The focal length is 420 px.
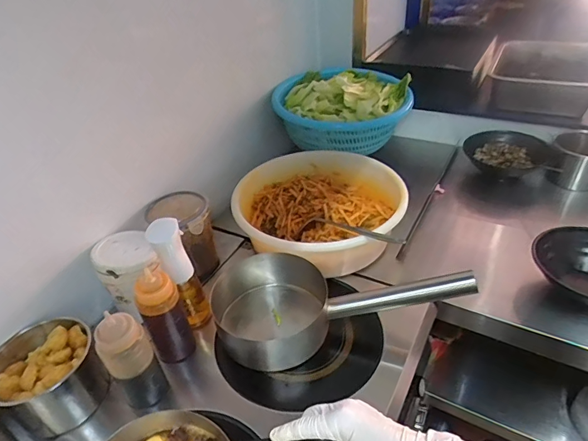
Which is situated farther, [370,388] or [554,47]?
[554,47]

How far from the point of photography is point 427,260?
919 millimetres

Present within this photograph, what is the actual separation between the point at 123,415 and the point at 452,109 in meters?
1.209

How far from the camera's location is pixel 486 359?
105.1 cm

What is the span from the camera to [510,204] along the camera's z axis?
3.672ft

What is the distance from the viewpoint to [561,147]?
1065mm

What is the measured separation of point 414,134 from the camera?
1367mm

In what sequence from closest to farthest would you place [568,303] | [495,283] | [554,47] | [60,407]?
[60,407] → [568,303] → [495,283] → [554,47]

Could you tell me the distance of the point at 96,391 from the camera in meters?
0.690

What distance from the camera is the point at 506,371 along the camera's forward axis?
1.030 meters

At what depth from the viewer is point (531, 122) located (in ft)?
4.024

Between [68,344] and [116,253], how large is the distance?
6.74 inches

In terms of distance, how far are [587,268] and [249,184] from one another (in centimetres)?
71.0

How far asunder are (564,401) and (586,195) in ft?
1.621

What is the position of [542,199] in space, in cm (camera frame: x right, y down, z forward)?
(63.6, -5.4, 109.5)

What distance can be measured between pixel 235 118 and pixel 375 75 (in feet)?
1.646

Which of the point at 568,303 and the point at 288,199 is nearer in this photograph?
the point at 568,303

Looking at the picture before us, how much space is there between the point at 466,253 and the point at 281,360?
49.2cm

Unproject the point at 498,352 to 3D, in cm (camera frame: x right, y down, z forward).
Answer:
(49.6, 32.1, 103.6)

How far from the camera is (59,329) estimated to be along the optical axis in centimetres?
67.6

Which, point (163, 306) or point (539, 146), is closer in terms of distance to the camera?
point (163, 306)

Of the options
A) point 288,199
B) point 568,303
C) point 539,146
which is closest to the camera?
point 568,303

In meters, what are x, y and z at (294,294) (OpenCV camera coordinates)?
(0.001, 0.149, 0.840)
